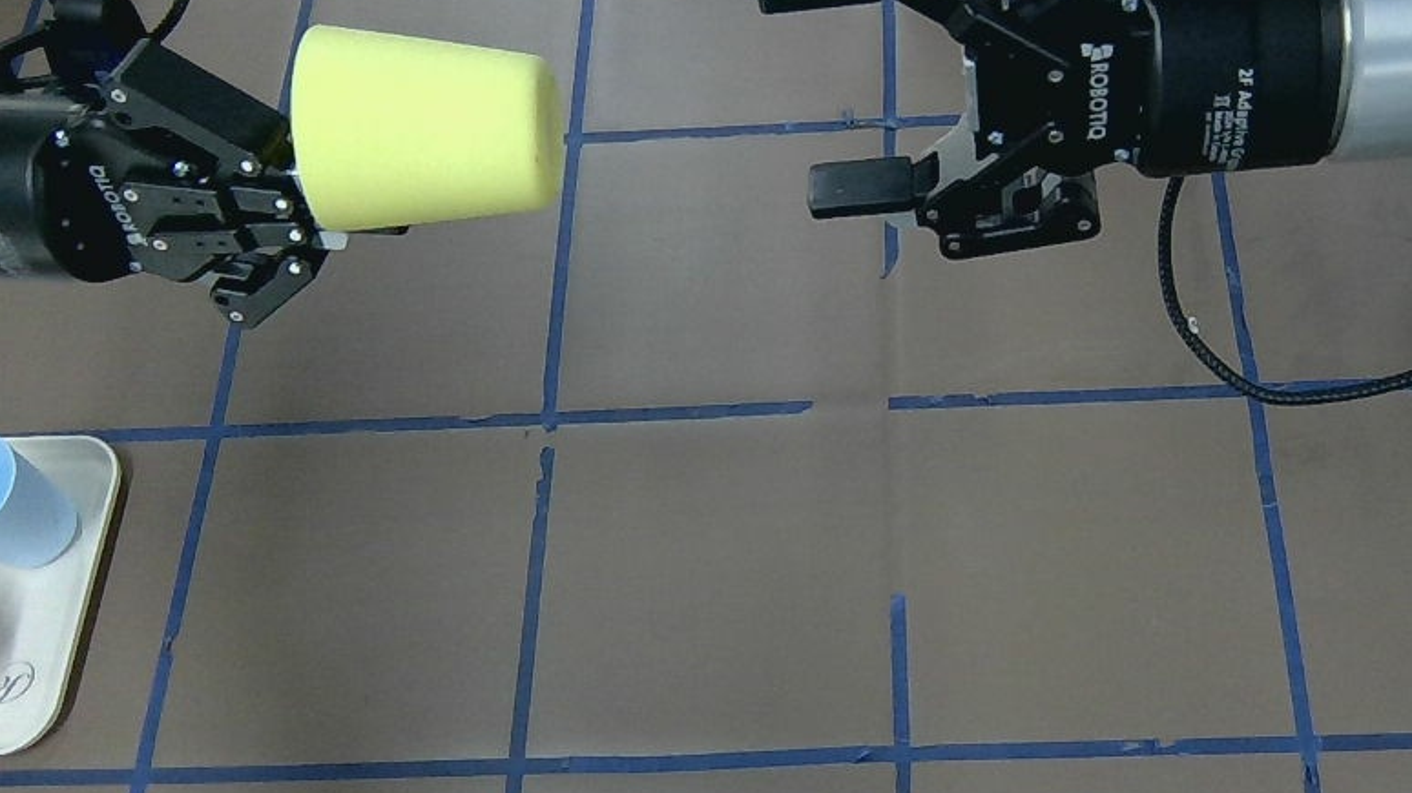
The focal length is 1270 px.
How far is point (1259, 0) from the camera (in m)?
0.375
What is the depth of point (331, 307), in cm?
94.1
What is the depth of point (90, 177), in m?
0.497
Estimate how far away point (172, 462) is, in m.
0.897
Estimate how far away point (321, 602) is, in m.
0.843
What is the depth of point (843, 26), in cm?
103.0
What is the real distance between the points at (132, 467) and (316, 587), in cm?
17.5
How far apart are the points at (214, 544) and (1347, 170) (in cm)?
84.7
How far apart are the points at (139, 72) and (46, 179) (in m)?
0.060
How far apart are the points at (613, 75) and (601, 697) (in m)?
0.494
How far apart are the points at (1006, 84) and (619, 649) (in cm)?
52.9
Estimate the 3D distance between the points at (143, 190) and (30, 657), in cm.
50.1
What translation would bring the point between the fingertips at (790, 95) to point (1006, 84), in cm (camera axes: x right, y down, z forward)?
7.0, 0.1, -1.9
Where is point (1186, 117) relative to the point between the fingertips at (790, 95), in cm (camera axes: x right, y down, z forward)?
12.2, 1.7, -4.1
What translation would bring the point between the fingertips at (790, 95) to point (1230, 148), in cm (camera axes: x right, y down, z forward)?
13.9, 2.4, -3.0
